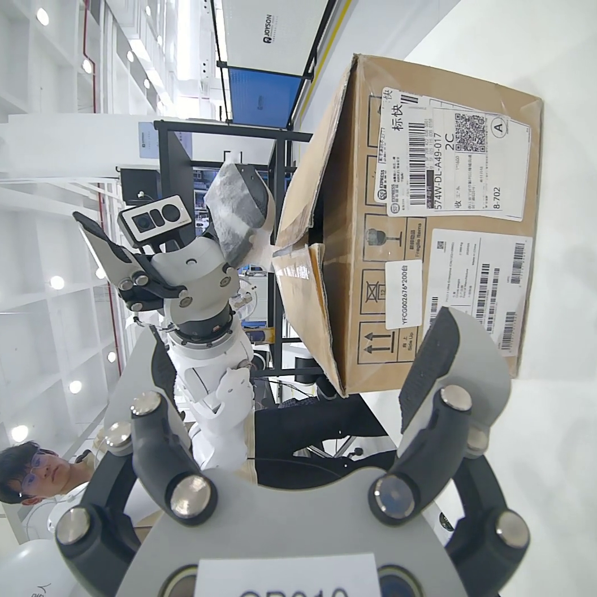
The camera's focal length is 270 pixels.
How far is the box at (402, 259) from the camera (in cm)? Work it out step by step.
Actual size ≈ 24.0 cm
Endpoints: (386, 389), (428, 67)
Size in pixels = √((428 − 386)² + (389 − 67)²) = 325 px
Distance from the camera = focal length × actual size / size in pixels = 270 × 24.0 / 325 = 19.9 cm
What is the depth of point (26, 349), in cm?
388.2
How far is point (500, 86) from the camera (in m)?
0.194
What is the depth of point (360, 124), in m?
0.180
